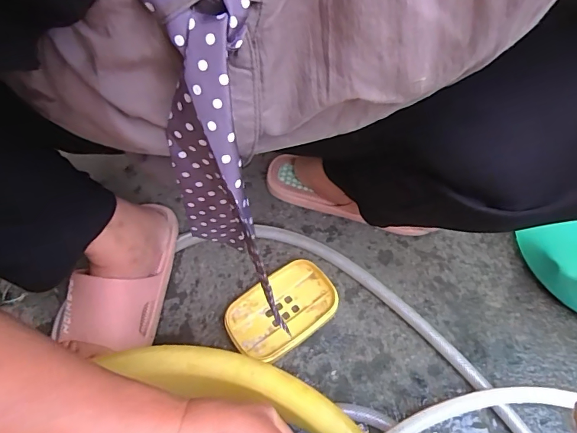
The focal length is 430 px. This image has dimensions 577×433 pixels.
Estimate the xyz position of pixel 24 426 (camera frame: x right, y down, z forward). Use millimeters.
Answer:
(-158, 126, 260)

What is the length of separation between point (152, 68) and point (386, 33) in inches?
4.41

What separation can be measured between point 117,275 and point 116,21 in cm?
37.2

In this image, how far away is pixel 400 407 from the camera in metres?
0.512

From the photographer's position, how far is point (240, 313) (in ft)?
1.834

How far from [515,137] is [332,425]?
26.4 cm

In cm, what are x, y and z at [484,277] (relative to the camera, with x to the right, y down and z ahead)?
(27.8, 8.7, 59.5)

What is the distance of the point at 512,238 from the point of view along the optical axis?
62.1 centimetres

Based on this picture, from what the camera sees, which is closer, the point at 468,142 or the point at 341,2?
the point at 341,2

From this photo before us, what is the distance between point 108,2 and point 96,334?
16.57 inches

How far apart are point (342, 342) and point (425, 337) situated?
4.24 inches

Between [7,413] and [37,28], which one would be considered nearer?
[37,28]

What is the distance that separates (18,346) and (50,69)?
173 mm

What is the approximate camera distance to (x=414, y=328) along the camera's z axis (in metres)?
0.553

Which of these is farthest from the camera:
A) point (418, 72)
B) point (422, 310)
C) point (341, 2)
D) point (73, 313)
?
point (422, 310)

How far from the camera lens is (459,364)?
1.703 ft

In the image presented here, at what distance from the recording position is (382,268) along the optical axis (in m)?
0.599

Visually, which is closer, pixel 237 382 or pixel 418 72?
pixel 418 72

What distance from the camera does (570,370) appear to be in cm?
53.2

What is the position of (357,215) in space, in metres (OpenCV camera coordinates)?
(0.103, -0.002, 0.627)

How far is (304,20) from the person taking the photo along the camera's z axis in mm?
207

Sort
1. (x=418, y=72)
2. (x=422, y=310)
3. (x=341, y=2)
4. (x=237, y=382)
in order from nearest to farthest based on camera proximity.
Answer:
(x=341, y=2) < (x=418, y=72) < (x=237, y=382) < (x=422, y=310)

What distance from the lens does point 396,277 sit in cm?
59.3
